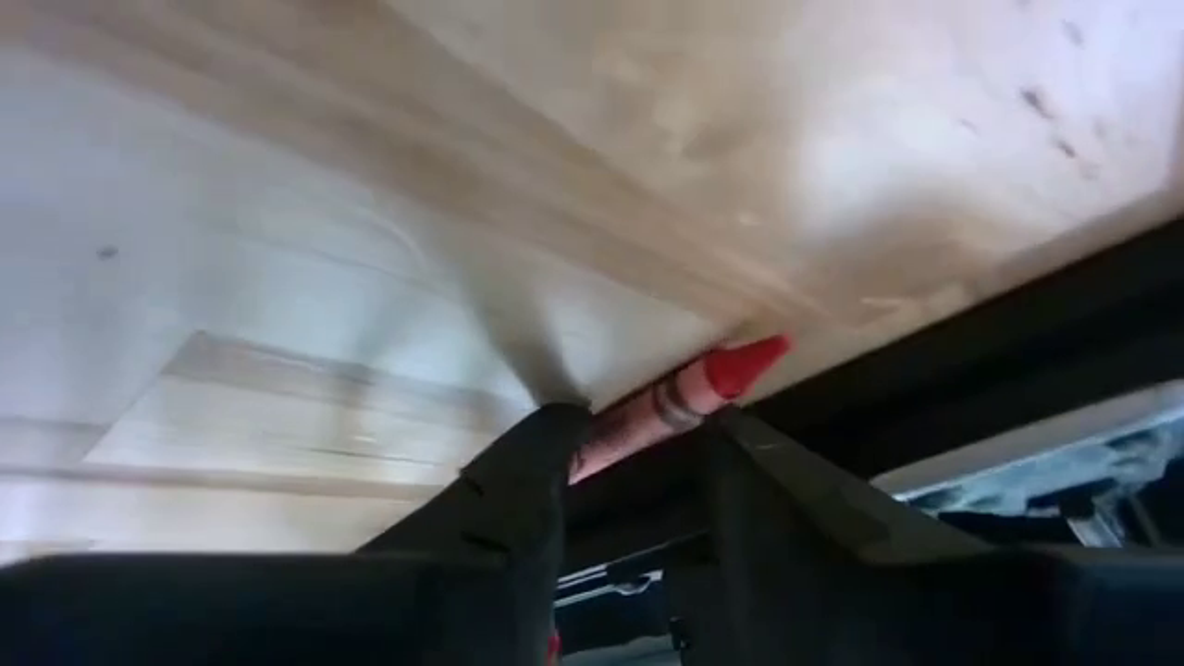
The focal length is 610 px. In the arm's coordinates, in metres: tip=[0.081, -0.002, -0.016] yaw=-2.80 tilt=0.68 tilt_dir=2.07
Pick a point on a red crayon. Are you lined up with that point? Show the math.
Red crayon: at (676, 396)
Going straight down, the gripper lands at: (645, 433)
Offset right in the image ≈ 0.003 m
Offset up in the image ≈ 0.018 m
Image right, in the arm's axes = (cos(yaw), sin(yaw)) = (cos(-2.80), sin(-2.80)) = (-0.942, -0.335)
Image up, in the arm's axes = (-sin(yaw), cos(yaw)) = (0.335, -0.942)
Move = offset right × image right + offset up × image up = 0.003 × (-0.942, -0.335) + 0.018 × (0.335, -0.942) = (0.003, -0.018) m
Target = tip + move = (0.081, -0.002) + (0.003, -0.018) = (0.084, -0.020) m
Distance to move = √(0.003² + (-0.018)²) = 0.018 m
Lined up (within 0.02 m)? 0.018 < 0.02, so yes
